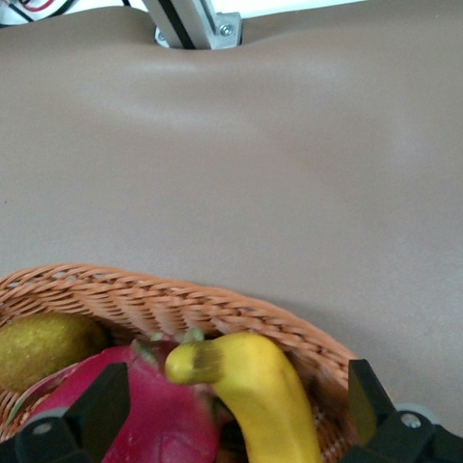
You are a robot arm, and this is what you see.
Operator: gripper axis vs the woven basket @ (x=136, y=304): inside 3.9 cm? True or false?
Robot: False.
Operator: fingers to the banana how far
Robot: Around 2.2 cm.
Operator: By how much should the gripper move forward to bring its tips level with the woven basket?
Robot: Around 7.7 cm.
